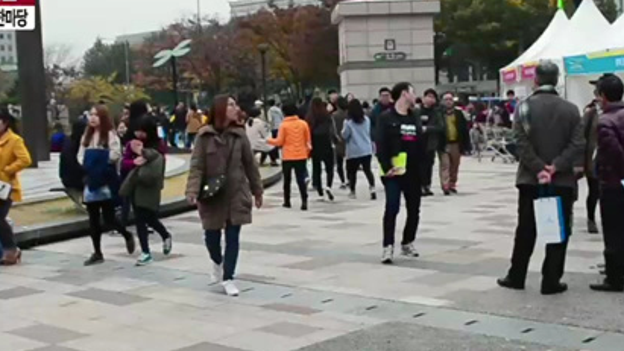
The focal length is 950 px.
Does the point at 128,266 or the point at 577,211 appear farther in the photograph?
the point at 577,211

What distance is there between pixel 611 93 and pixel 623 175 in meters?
0.70

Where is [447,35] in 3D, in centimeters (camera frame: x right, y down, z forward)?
(784, -810, 5488)

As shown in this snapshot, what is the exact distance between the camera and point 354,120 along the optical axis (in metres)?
14.9

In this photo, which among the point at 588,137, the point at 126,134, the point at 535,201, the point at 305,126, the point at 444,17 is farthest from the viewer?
the point at 444,17

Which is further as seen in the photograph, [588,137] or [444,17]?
[444,17]

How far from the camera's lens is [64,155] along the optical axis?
36.9ft

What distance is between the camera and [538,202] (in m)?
7.27

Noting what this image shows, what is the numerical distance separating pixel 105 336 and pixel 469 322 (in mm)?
2575

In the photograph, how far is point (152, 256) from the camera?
10189 mm

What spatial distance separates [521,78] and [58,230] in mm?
13074

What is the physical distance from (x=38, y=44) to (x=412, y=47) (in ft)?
33.4

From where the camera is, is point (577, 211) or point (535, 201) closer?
point (535, 201)

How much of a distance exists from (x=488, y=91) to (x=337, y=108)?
158ft

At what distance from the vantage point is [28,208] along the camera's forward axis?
13.6 meters

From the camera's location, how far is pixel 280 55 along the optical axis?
54.3 metres

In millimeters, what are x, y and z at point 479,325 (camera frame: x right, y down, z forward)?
(1169, 1052, 6605)

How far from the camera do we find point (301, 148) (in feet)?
46.0

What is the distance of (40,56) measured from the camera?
78.0 feet

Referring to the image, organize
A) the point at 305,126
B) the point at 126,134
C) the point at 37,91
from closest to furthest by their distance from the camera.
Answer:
the point at 126,134, the point at 305,126, the point at 37,91

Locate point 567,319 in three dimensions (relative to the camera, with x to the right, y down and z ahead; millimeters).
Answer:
(1807, 1022, 6678)

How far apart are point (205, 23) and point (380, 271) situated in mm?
56006

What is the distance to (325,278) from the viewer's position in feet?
28.1
